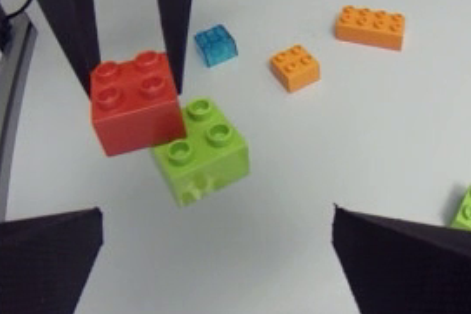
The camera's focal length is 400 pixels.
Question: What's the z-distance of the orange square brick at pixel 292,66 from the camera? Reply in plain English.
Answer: 324 millimetres, roughly.

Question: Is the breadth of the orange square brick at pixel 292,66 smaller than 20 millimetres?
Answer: no

